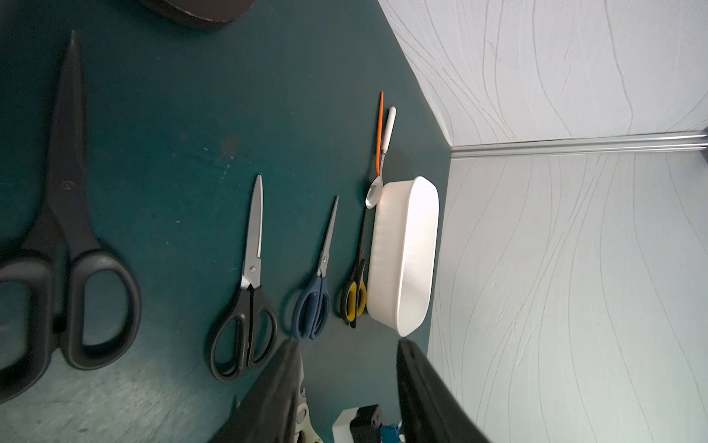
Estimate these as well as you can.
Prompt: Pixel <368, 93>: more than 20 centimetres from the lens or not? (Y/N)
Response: Y

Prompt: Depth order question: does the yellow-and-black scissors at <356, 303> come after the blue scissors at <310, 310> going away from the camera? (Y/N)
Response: Y

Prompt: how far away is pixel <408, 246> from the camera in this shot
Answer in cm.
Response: approx. 51.4 centimetres

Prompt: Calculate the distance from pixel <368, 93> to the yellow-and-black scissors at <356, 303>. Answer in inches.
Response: approx. 11.6 inches

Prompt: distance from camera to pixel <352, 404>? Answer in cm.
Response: approx. 40.1 centimetres

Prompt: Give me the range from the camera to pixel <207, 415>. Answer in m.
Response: approx. 0.206 metres

